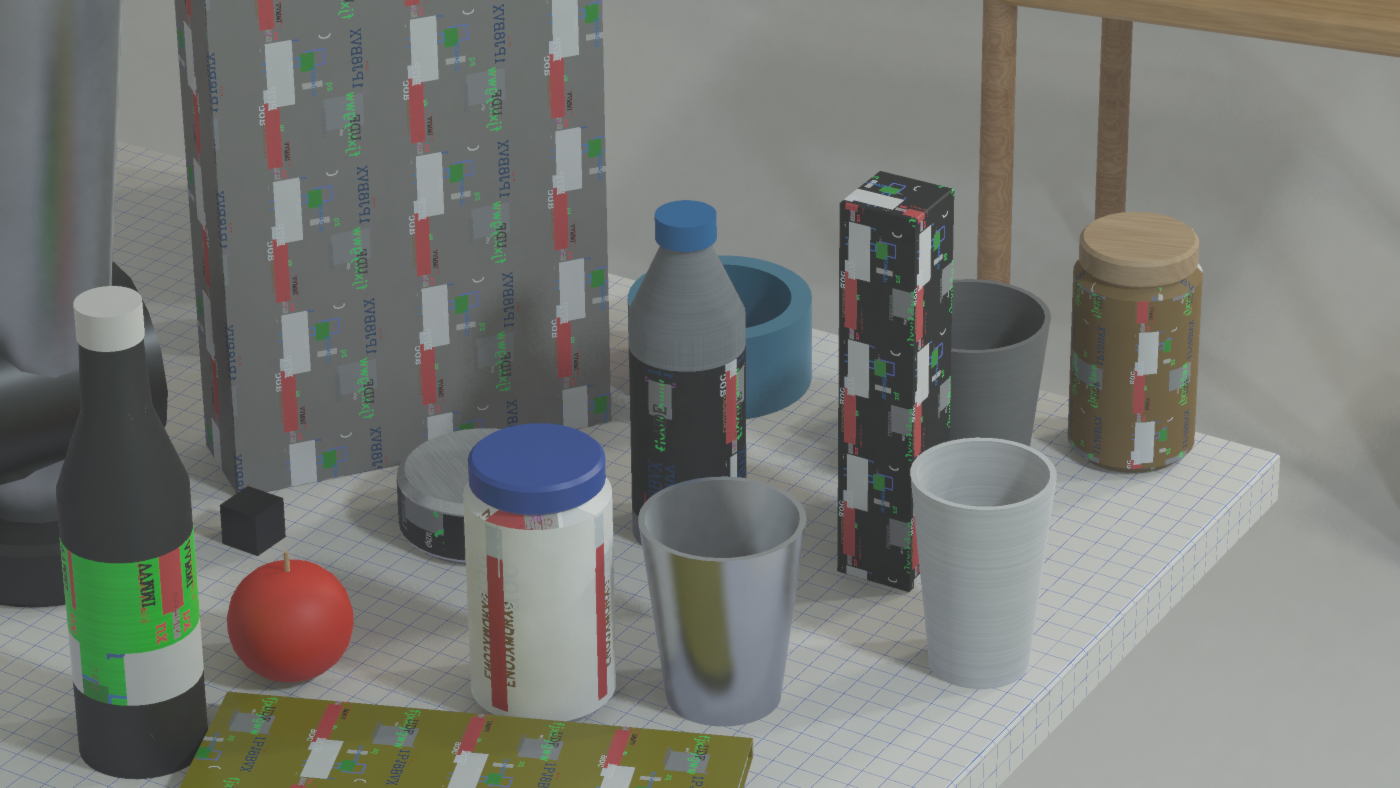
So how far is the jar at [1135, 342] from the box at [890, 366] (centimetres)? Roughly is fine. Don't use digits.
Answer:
seventeen centimetres
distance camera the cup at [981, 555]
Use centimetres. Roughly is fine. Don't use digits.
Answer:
two hundred seven centimetres
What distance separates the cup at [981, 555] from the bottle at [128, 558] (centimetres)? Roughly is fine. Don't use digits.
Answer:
thirty-nine centimetres
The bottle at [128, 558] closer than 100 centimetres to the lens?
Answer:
no
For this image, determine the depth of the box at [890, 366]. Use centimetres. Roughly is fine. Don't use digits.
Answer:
two hundred thirteen centimetres
